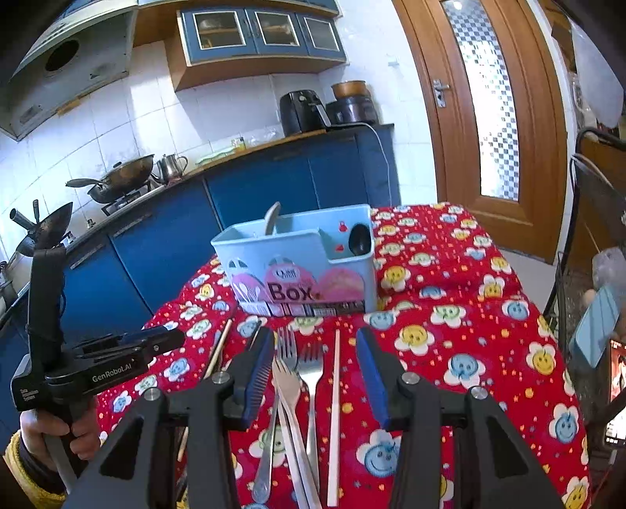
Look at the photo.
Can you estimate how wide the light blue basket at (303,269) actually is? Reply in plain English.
Approximately 126 millimeters.
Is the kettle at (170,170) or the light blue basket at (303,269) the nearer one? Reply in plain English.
That would be the light blue basket.
